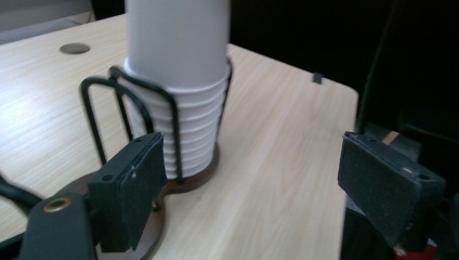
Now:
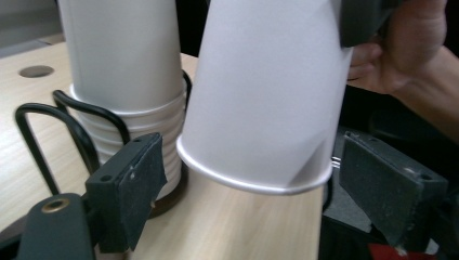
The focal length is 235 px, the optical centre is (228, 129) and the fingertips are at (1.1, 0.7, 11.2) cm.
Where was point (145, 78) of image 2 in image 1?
[198, 58]
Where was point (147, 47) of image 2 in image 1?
[204, 29]
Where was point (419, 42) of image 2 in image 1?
out of view
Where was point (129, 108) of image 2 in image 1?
[181, 86]
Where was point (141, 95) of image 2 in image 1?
[192, 74]
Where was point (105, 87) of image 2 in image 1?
[162, 64]
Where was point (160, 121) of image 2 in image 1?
[206, 101]
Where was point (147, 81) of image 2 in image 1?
[199, 62]
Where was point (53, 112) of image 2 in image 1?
[115, 86]
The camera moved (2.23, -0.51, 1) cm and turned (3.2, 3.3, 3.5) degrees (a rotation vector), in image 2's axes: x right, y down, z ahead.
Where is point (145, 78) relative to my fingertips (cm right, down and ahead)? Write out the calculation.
Match in image 1: (198, 58)
Lens distortion: small
Corrected for the turn = (198, 58) rotated by (-3.2, -3.3, -3.5) degrees = (181, 74)
Shift in x = 181 - 145 = 36 px
Pixels from centre = 181 - 228 = -47 px
Depth = (focal length * move right - pixels from centre * move ahead) / shift = (235 * 2.23 - (-47) * 1) / 36 = (524.05 - (-47)) / 36 = 571.05 / 36 = 15.9 cm
Right of the camera = (x - centre x) * depth / focal length = (145 - 228) * 15.9 / 235 = -5.6 cm
Down from the camera = (y - centre y) * depth / focal length = (78 - 129) * 15.9 / 235 = -3.5 cm
Offset = (right, down, depth) - fingertips = (-5.6, -3.5, 15.9) - (1.1, 0.7, 11.2) = (-6.7, -4.2, 4.7) cm
Between the fingers? no
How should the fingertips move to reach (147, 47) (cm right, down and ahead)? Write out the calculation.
Match in image 1: (204, 29)
Lens distortion: small
Corrected for the turn = (204, 29) rotated by (-3.2, -3.3, -3.5) degrees = (185, 45)
Shift in x = 185 - 147 = 38 px
Pixels from centre = 185 - 228 = -43 px
Depth = (focal length * move right - pixels from centre * move ahead) / shift = (235 * 2.23 - (-43) * 1) / 38 = (524.05 - (-43)) / 38 = 567.05 / 38 = 14.9 cm
Right of the camera = (x - centre x) * depth / focal length = (147 - 228) * 14.9 / 235 = -5.1 cm
Down from the camera = (y - centre y) * depth / focal length = (47 - 129) * 14.9 / 235 = -5.2 cm
Offset = (right, down, depth) - fingertips = (-5.1, -5.2, 14.9) - (1.1, 0.7, 11.2) = (-6.2, -5.9, 3.7) cm
Between the fingers? no
